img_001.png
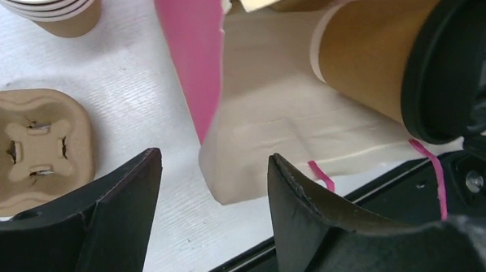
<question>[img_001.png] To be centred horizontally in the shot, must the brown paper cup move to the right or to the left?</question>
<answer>left</answer>
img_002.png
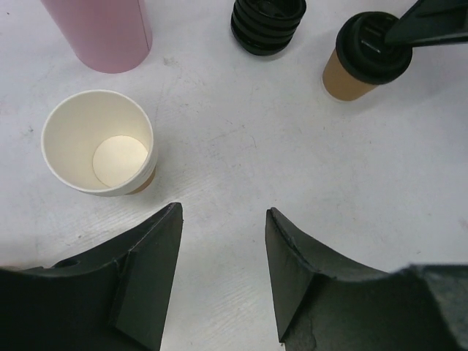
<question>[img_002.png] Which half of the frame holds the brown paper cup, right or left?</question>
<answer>right</answer>
